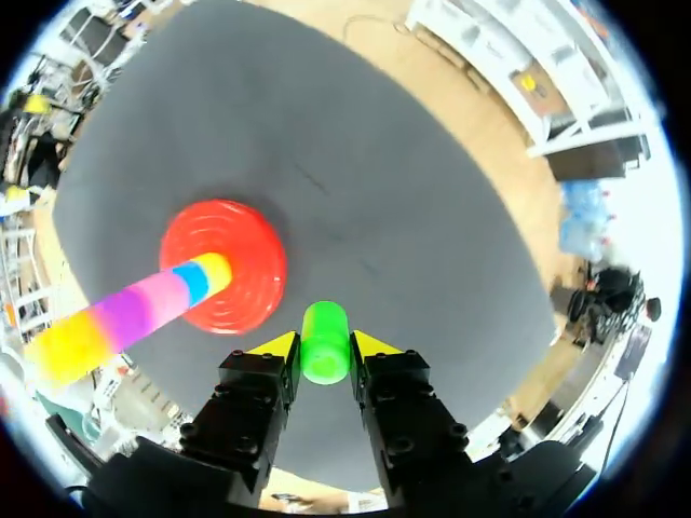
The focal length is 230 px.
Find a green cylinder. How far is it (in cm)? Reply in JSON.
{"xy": [325, 350], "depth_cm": 9.7}
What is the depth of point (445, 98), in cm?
92.0
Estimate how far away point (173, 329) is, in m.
0.28
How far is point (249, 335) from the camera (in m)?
0.29
